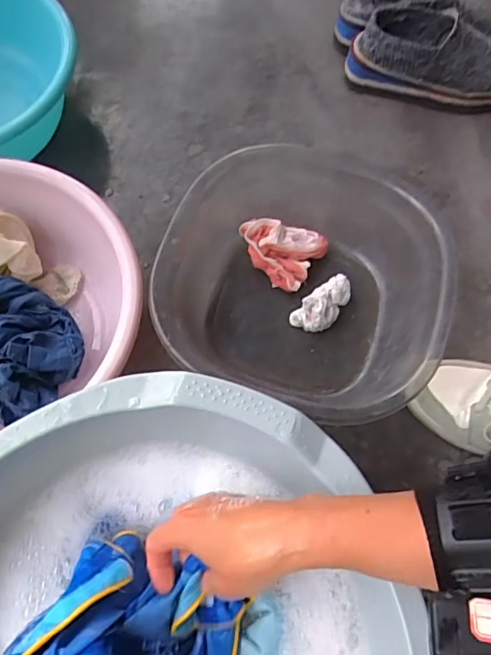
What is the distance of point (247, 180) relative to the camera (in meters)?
0.591

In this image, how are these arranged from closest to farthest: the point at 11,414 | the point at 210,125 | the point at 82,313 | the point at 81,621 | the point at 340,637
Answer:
the point at 81,621 < the point at 340,637 < the point at 11,414 < the point at 82,313 < the point at 210,125

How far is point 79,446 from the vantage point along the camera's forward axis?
16.00 inches

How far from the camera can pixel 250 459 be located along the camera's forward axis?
1.420 feet

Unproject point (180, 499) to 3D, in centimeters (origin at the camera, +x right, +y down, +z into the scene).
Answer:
(-5.8, 15.3, 43.6)

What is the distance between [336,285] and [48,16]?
19.25 inches

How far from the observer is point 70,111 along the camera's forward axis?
696 mm

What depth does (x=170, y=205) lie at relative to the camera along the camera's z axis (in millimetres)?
655

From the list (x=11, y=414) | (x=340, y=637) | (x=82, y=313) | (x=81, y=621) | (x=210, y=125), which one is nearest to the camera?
(x=81, y=621)

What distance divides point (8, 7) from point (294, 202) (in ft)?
1.466

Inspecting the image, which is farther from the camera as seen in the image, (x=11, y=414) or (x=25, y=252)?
(x=25, y=252)

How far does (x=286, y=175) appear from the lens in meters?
0.600

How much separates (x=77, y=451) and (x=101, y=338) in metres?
0.202

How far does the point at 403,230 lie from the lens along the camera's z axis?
59.3 centimetres

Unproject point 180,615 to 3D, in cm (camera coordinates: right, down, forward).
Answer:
(-4.9, 21.7, 36.9)

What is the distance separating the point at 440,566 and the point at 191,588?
7.58 inches

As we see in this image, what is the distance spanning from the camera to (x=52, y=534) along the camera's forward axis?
41.2 centimetres

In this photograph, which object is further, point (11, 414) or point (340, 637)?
point (11, 414)

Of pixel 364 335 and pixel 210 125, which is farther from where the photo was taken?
pixel 210 125

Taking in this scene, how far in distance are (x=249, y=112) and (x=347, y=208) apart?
0.728 feet

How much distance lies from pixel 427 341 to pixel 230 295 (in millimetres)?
230

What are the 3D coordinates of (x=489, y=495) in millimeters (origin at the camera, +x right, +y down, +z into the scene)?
(132, 91, 268)

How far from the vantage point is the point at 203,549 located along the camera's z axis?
1.058 ft
